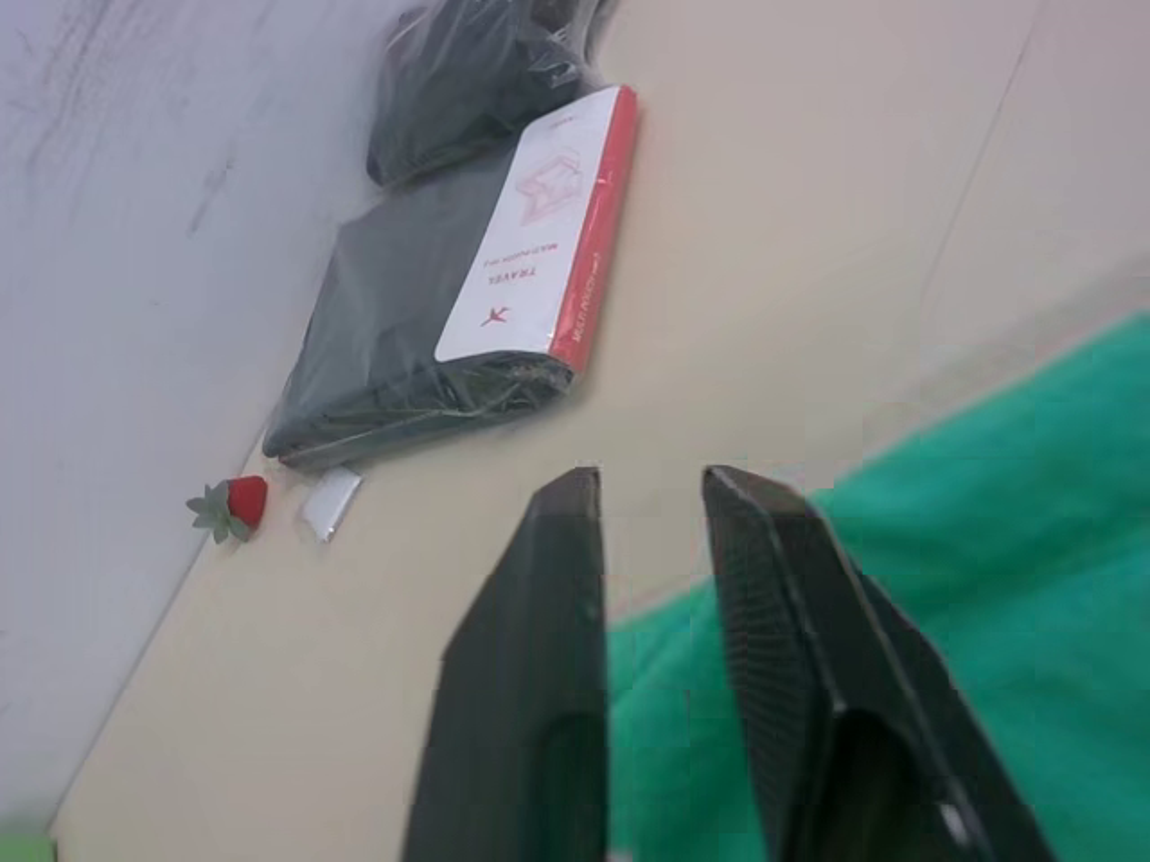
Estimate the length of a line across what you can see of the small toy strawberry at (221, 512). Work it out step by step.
True size ≈ 4.4 cm
Endpoints: (195, 518), (264, 505)
Size in the image = √((264 - 195)² + (518 - 505)²) = 70 px
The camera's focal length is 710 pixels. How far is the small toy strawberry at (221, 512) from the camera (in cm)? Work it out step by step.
Distance = focal length · true size / size in the image = 710 · 4.4 / 70 = 44.6 cm
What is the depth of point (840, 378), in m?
0.208
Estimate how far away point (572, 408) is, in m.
0.285
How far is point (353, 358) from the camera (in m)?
0.352
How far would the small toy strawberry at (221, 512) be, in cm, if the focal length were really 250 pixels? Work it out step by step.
Distance = focal length · true size / size in the image = 250 · 4.4 / 70 = 15.7 cm
